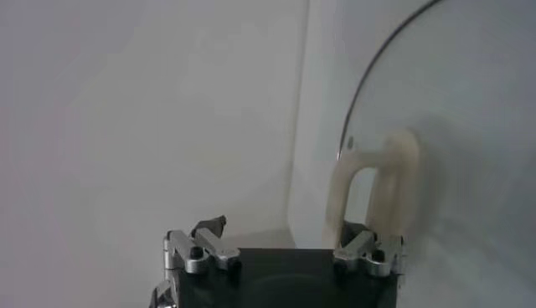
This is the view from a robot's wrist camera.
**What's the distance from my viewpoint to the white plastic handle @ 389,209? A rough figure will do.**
The camera is 17 centimeters from the white plastic handle @ 389,209.

